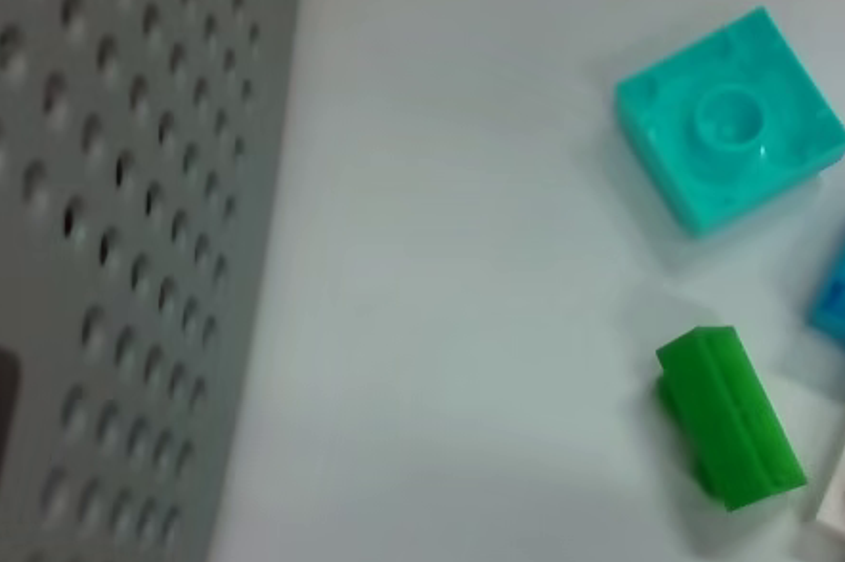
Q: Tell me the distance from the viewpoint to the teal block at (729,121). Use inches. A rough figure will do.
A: 9 in
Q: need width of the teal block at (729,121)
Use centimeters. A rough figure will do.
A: 3 cm
